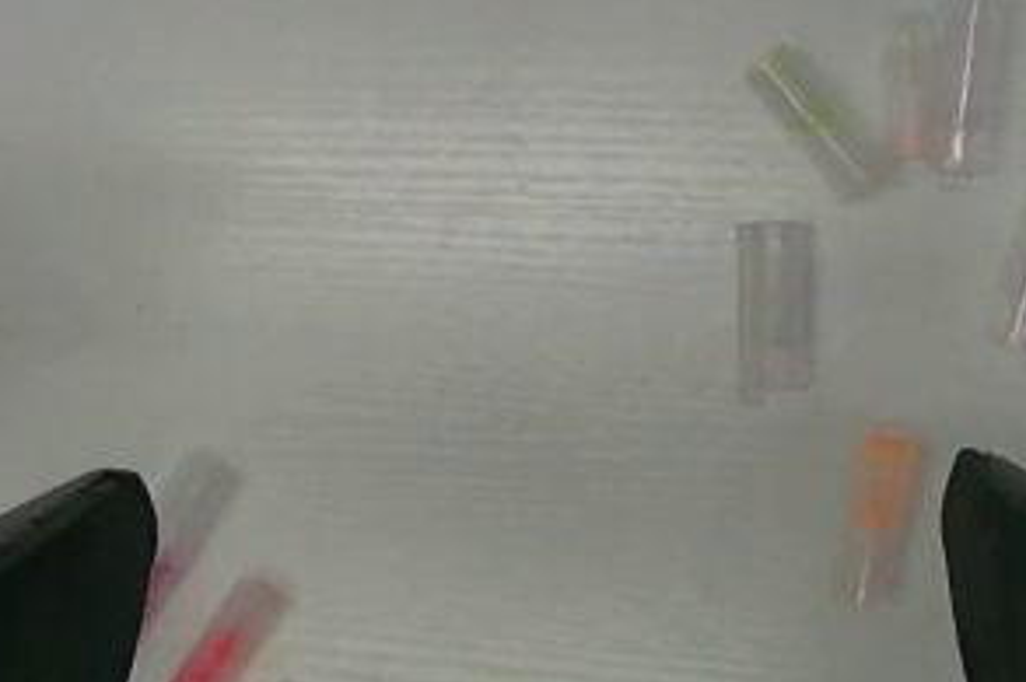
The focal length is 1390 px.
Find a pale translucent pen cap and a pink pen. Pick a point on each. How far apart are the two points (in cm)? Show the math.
Pale translucent pen cap: pixel (775, 250), depth ≈ 32.4 cm
Pink pen: pixel (253, 603), depth ≈ 37.1 cm
Offset in the image plane ≈ 16.2 cm
Depth offset = 37.1 − 32.4 = 4.7 cm
Total distance = √(offset in the image plane² + depth offset²) = √(16.2² + 4.7²) = 16.9 cm
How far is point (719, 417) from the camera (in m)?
0.330
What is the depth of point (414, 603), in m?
0.356
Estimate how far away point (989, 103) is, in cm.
30.8
